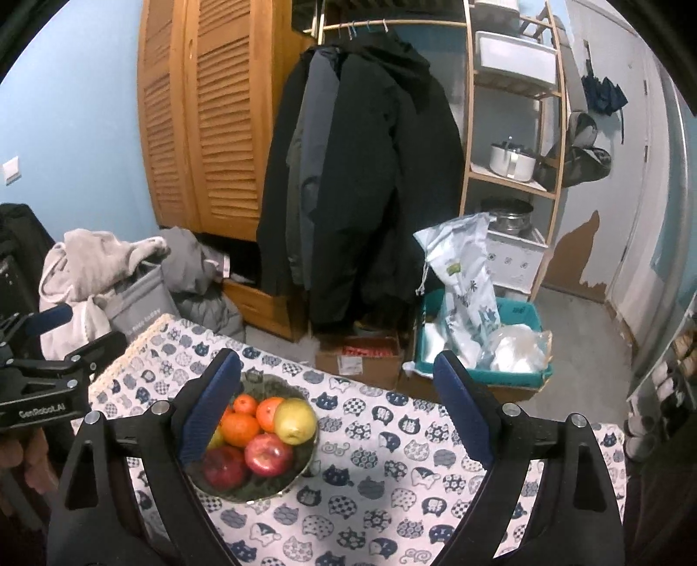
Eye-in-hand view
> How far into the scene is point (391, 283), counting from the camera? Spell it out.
Twenty-seven inches.
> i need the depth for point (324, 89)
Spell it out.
Twenty inches.
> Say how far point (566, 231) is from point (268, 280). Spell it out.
Sixty-four inches.
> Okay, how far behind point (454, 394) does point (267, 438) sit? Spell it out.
Ten inches.
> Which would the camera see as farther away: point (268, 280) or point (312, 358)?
Point (312, 358).
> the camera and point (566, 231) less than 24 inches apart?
No.
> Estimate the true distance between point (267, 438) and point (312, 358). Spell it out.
Twenty-six inches.
